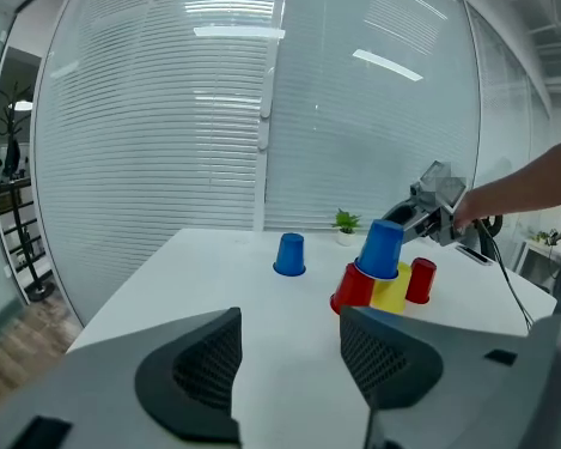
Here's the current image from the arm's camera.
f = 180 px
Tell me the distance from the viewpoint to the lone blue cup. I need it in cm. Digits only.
36.5
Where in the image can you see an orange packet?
not in frame
